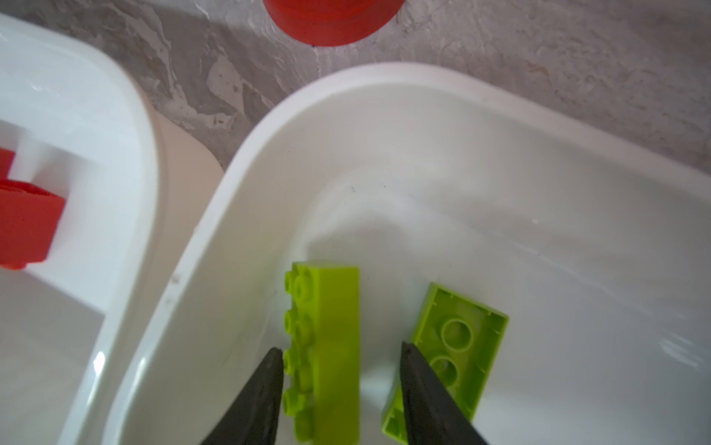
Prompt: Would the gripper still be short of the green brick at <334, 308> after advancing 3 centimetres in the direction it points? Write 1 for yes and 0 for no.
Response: 0

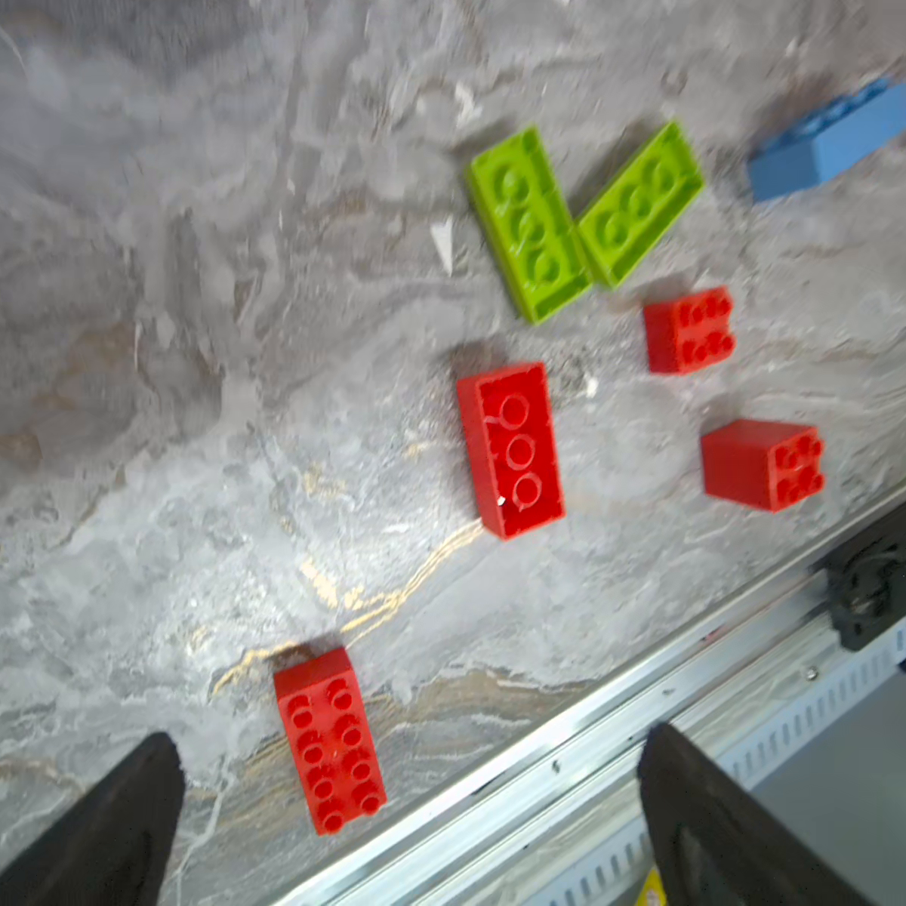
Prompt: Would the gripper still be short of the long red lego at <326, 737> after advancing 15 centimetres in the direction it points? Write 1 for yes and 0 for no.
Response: 0

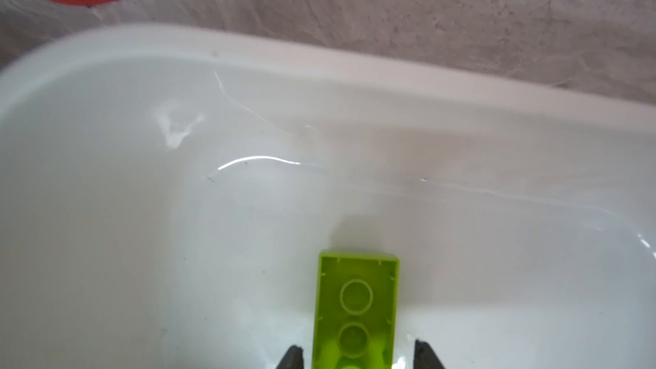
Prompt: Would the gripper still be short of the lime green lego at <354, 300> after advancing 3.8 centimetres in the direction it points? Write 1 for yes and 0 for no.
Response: 0

